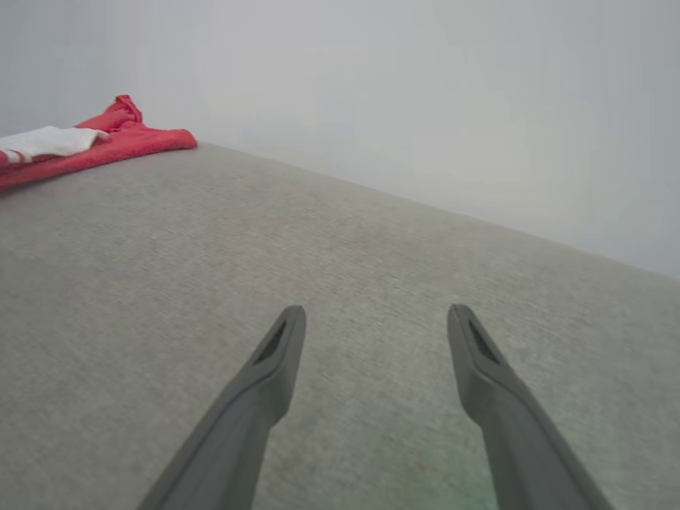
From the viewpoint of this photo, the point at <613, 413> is 5.4 inches away.
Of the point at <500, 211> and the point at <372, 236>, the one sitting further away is the point at <500, 211>.
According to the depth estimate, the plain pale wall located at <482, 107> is 14.4 inches from the camera.
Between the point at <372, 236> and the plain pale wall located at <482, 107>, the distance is 9.1 inches.
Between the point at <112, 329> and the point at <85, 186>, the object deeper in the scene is the point at <85, 186>.
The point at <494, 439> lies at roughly 2.7 inches from the camera.
